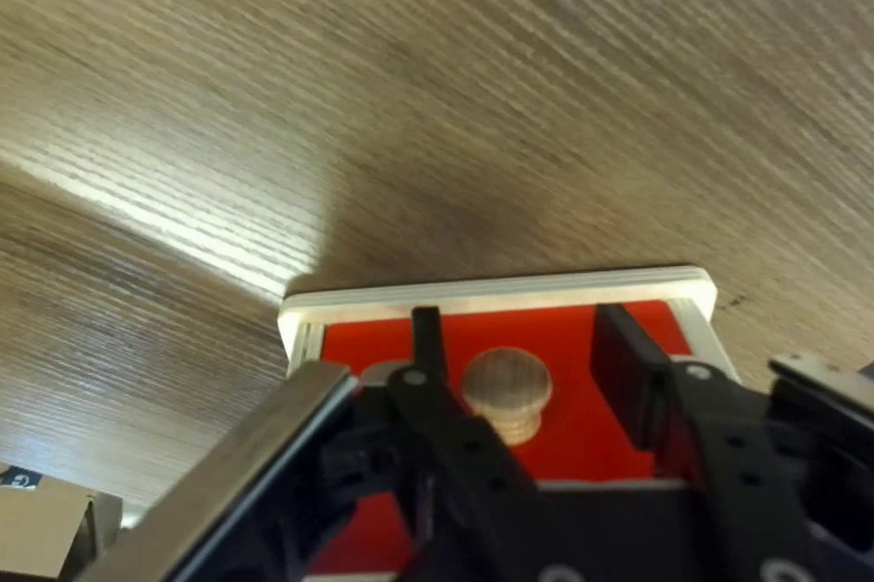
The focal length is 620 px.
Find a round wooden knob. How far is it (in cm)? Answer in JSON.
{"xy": [506, 378], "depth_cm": 18.3}
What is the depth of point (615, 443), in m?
0.168
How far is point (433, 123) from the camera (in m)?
0.180
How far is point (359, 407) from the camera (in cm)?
12.2
